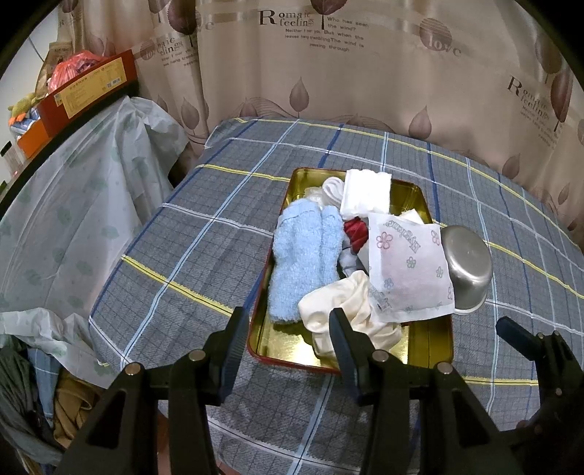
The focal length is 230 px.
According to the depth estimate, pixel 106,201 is 51.4 cm from the camera.
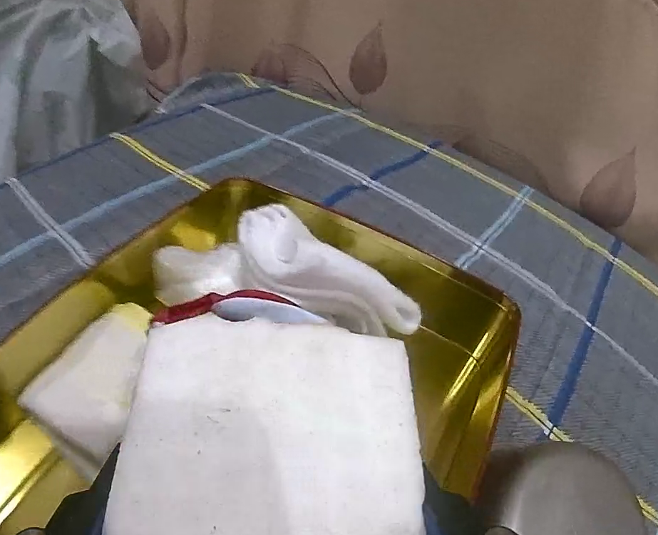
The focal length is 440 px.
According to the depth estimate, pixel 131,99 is 74.7 cm from the camera.
